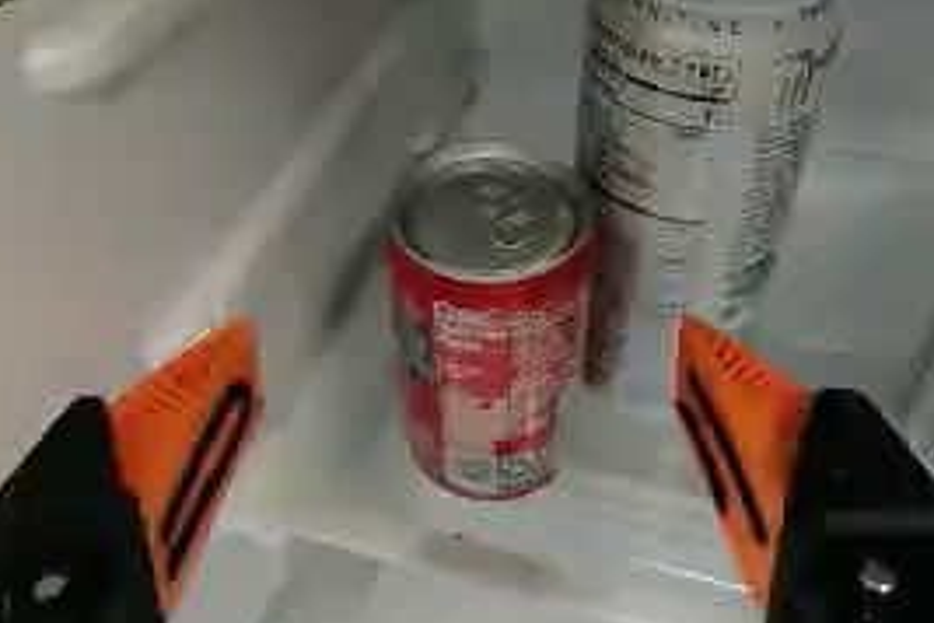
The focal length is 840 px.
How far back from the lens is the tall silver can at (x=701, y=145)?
about 8 inches
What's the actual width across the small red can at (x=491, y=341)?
about 2 inches
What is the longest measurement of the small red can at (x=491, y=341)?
about 4 inches
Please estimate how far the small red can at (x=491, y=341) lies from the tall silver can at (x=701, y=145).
about 3 inches
